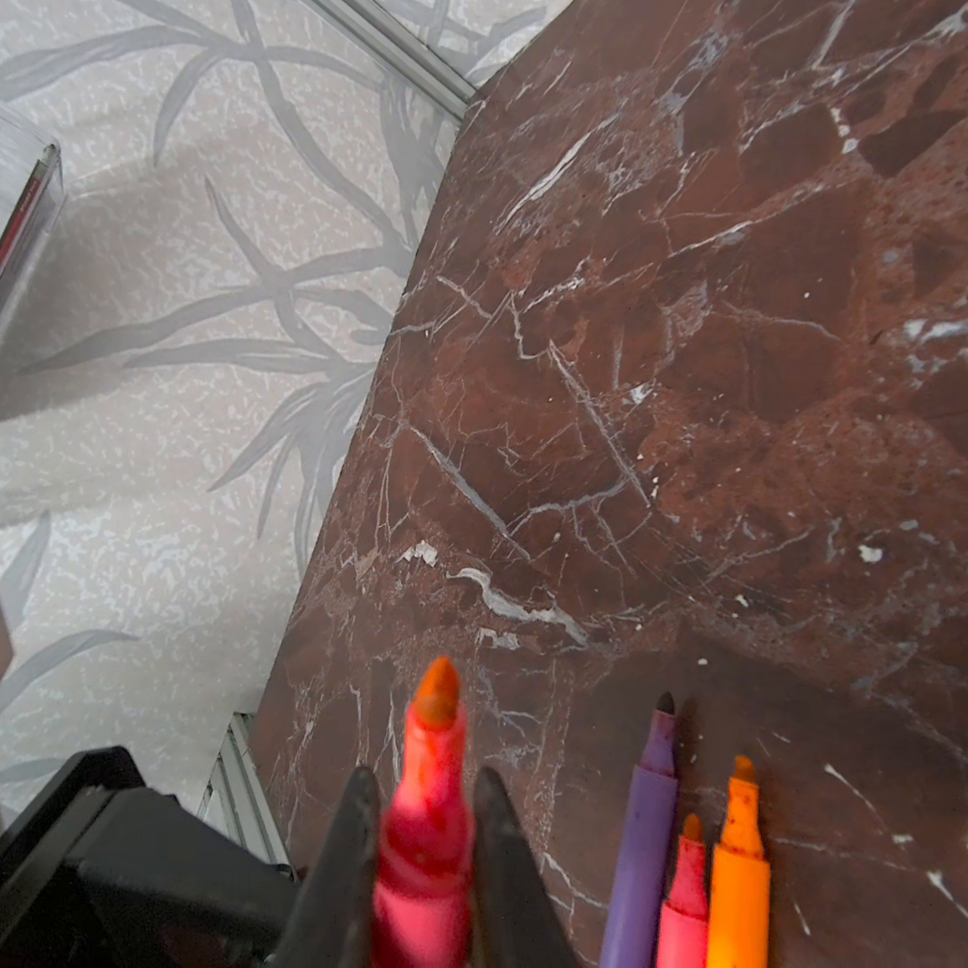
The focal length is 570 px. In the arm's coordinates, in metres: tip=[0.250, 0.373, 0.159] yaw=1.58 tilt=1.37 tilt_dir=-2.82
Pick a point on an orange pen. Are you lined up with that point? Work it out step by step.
Orange pen: pixel (741, 875)
Going straight down, the gripper lands at: (409, 793)
Gap right in the image ≈ -0.026 m (measured in the arm's xy plane; from this camera angle, the point appears right of the landing spot)
Gap up in the image ≈ 0.001 m
Image right, in the arm's axes = (cos(yaw), sin(yaw)) = (cos(1.58), sin(1.58)) = (-0.009, 1.000)
Image up, in the arm's axes = (-sin(yaw), cos(yaw)) = (-1.000, -0.009)
Move = gap right × image right + gap up × image up = -0.026 × (-0.009, 1.000) + 0.001 × (-1.000, -0.009) = (-0.001, -0.026) m
Goal = tip + move = (0.250, 0.373) + (-0.001, -0.026) = (0.249, 0.347) m
Distance to move = √((-0.001)² + (-0.026)²) = 0.026 m
Lined up (within 0.02 m)? 0.026 ≥ 0.02, so no
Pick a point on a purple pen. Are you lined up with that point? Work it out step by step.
Purple pen: pixel (651, 795)
Going straight down, the gripper lands at: (409, 793)
Gap right in the image ≈ -0.049 m (measured in the arm's xy plane; from this camera angle, the point appears right of the landing spot)
Gap up in the image ≈ 0.026 m
Image right, in the arm's axes = (cos(yaw), sin(yaw)) = (cos(1.58), sin(1.58)) = (-0.009, 1.000)
Image up, in the arm's axes = (-sin(yaw), cos(yaw)) = (-1.000, -0.009)
Move = gap right × image right + gap up × image up = -0.049 × (-0.009, 1.000) + 0.026 × (-1.000, -0.009) = (-0.026, -0.049) m
Goal = tip + move = (0.250, 0.373) + (-0.026, -0.049) = (0.224, 0.324) m
Distance to move = √((-0.026)² + (-0.049)²) = 0.055 m
Lined up (within 0.02 m)? 0.055 ≥ 0.02, so no
